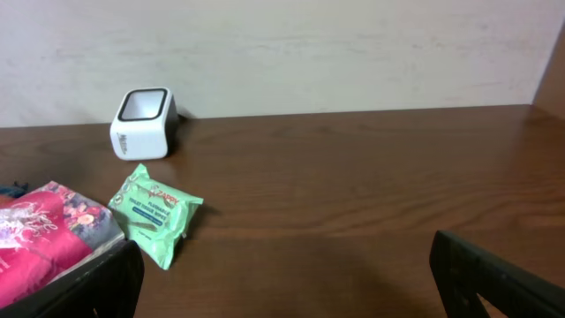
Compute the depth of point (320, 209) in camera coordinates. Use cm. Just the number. 35.4
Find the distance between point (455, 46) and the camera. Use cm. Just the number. 54.2
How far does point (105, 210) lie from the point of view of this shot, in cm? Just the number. 28.8
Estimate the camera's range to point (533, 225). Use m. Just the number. 0.317
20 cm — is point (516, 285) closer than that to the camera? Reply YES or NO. YES
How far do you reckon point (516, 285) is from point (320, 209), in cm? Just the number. 29.3
